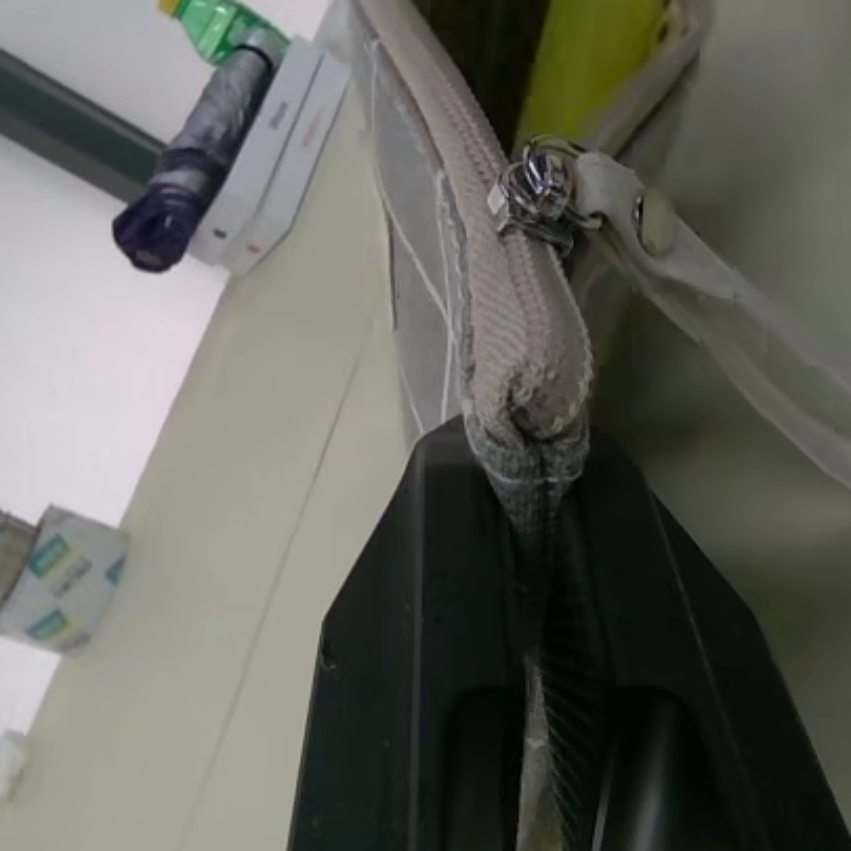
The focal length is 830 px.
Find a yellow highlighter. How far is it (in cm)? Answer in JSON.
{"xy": [602, 30], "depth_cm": 16.3}
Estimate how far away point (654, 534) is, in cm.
7.1
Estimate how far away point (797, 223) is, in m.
0.146
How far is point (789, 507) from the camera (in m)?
0.121
